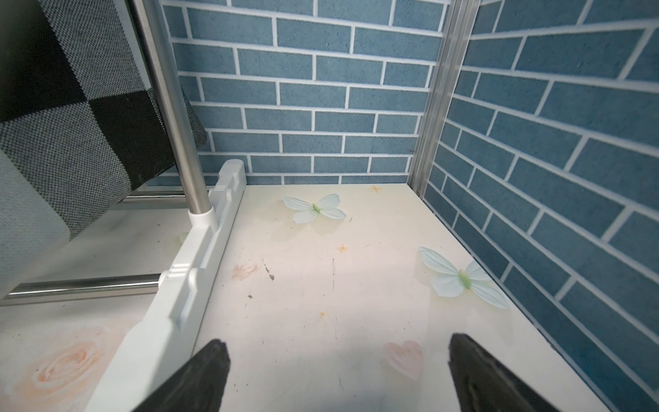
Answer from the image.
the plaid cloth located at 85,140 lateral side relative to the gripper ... left
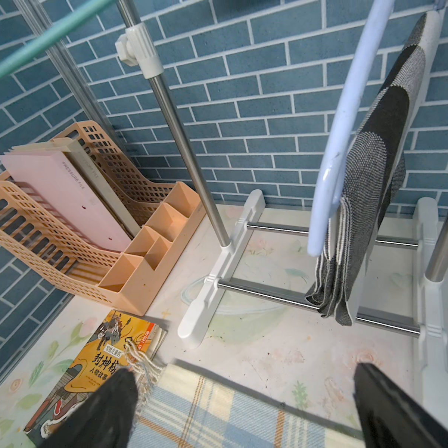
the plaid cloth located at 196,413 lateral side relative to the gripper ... left
